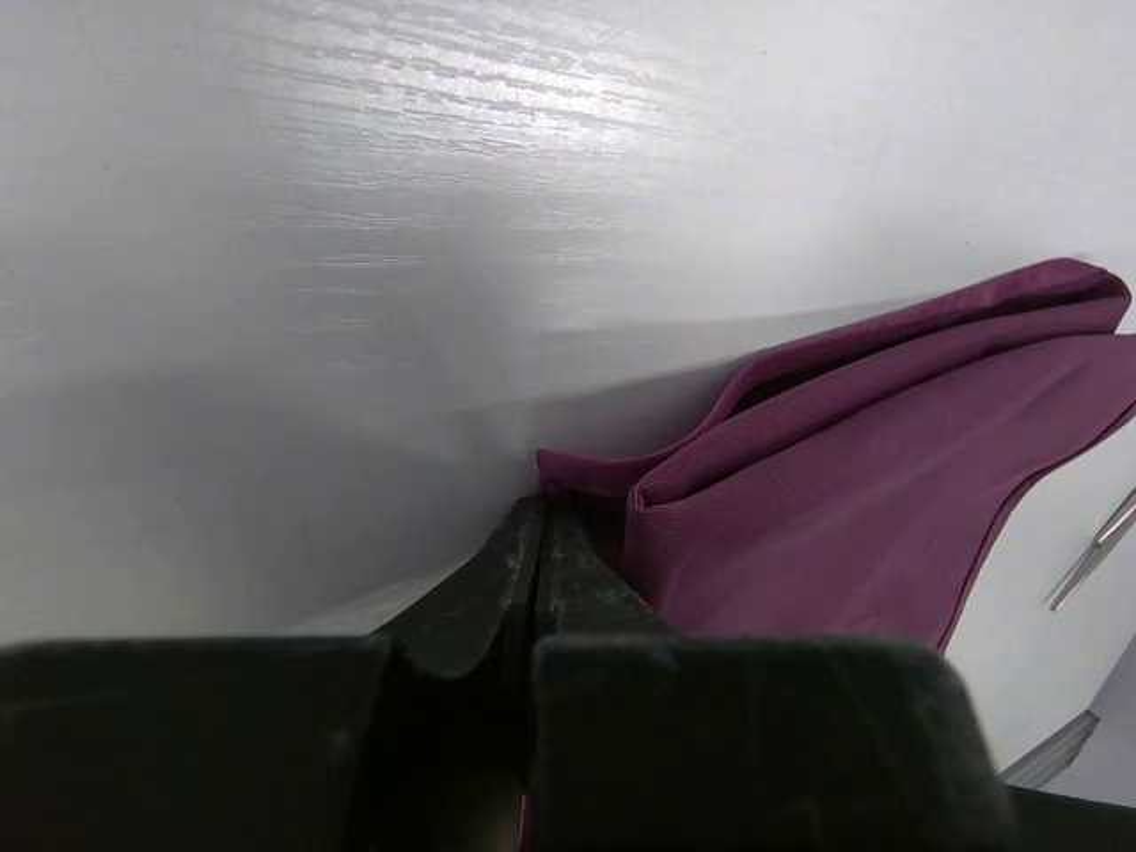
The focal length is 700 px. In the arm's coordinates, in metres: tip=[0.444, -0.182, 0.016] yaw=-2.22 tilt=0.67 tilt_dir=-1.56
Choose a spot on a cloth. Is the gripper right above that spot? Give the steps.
Cloth: pixel (842, 492)
Where the gripper would land: (541, 507)
Error right in the image: about 0.079 m
Error up in the image: about -0.015 m (as if seen from straight overhead; perspective puts the point's pixel above the landing spot)
Image right, in the arm's axes = (cos(yaw), sin(yaw)) = (cos(-2.22), sin(-2.22)) = (-0.605, -0.797)
Image up, in the arm's axes = (-sin(yaw), cos(yaw)) = (0.797, -0.605)
Move = error right * image right + error up * image up = 0.079 * (-0.605, -0.797) + (-0.015) * (0.797, -0.605) = (-0.060, -0.054) m
New position = tip + move = (0.444, -0.182) + (-0.060, -0.054) = (0.384, -0.236) m
Distance to move = sqrt((-0.060)^2 + (-0.054)^2) = 0.081 m
Lined up (within 0.02 m)? 0.081 >= 0.02, so no
